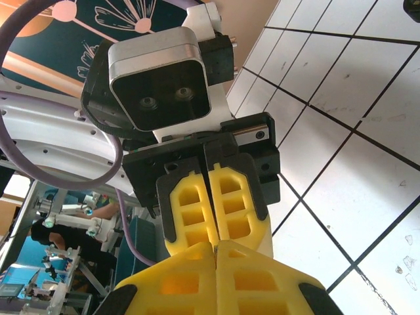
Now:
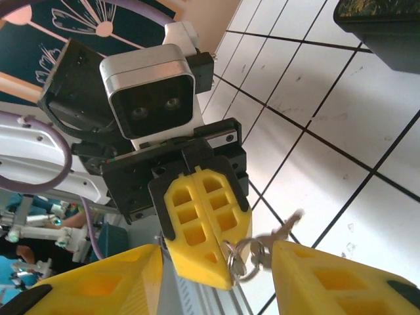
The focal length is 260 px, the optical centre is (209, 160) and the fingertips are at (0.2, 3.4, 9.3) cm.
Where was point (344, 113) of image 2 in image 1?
[402, 114]
